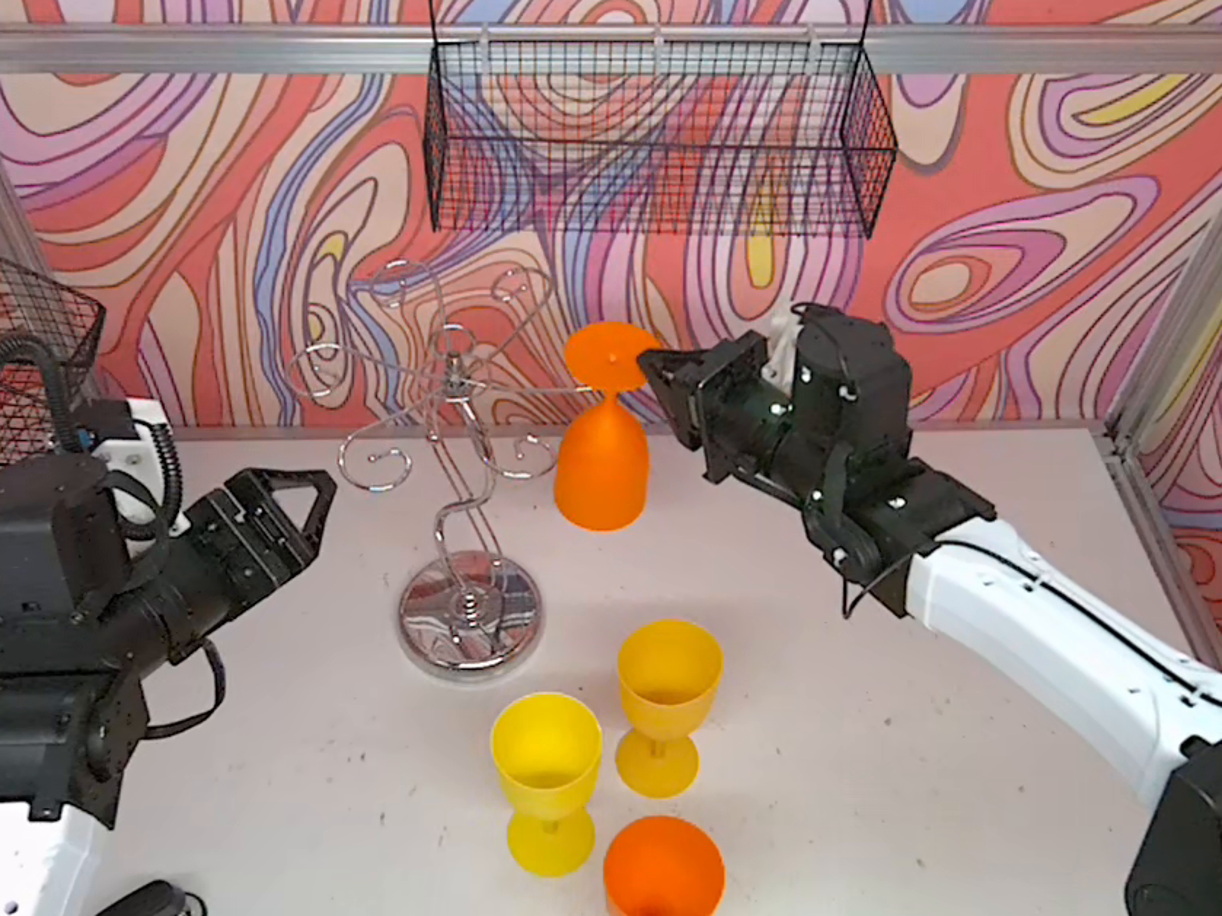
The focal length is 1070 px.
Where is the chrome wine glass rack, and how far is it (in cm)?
(466, 615), 105.0 cm
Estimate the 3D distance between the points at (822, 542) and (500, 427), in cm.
68.6
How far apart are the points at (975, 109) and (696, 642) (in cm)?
57.9
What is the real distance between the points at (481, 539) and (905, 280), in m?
0.55
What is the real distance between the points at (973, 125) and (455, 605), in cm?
67.6
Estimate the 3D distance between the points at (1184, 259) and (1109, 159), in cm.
16.6
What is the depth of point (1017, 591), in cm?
57.3
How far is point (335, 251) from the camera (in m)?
1.11
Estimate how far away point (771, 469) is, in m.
0.71
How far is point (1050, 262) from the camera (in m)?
1.13
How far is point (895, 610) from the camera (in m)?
0.64
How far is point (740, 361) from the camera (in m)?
0.72
